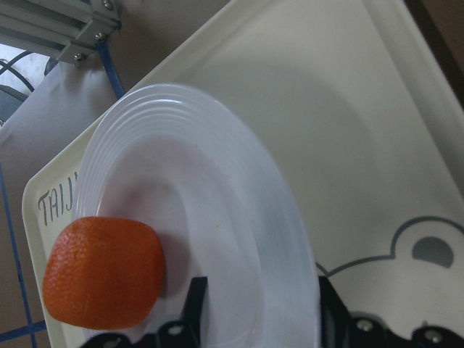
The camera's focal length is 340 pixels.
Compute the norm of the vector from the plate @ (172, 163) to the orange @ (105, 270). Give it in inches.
They're about 3.0 in apart.
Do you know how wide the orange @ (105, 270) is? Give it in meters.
Best guess: 0.072 m.
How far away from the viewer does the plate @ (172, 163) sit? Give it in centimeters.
I'd say 22.1 cm.
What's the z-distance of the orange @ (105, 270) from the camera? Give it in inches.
Its depth is about 7.8 in.
